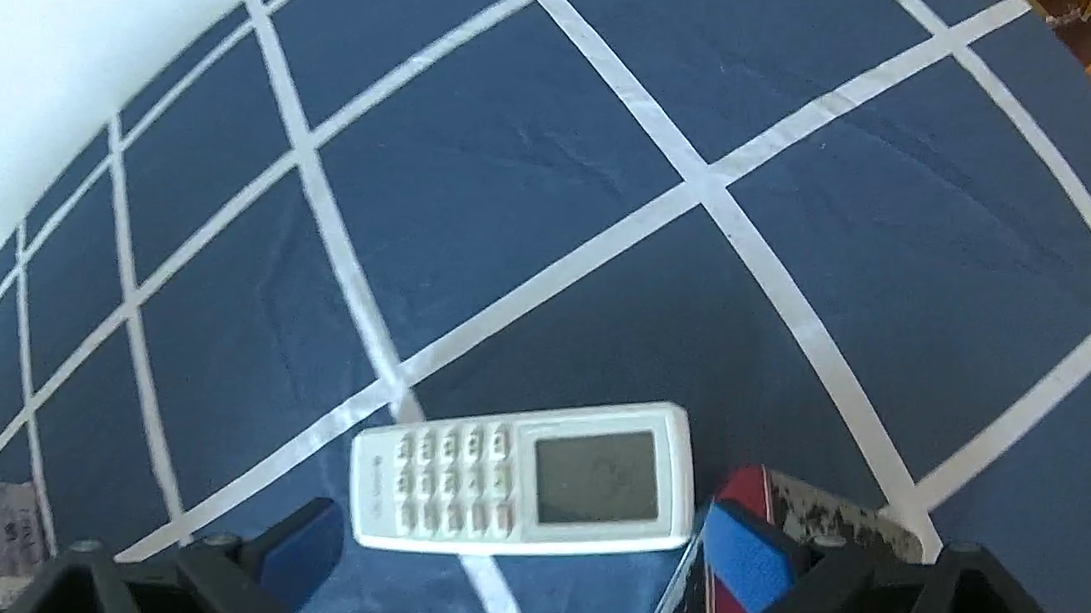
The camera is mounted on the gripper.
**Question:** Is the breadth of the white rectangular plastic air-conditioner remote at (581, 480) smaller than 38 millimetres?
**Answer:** no

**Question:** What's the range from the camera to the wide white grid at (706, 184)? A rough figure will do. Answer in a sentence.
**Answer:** The camera is separated from the wide white grid at (706, 184) by 244 millimetres.

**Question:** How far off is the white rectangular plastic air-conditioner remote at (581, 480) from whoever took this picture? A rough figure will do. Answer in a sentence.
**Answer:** From where the picture was taken, the white rectangular plastic air-conditioner remote at (581, 480) is about 217 millimetres away.

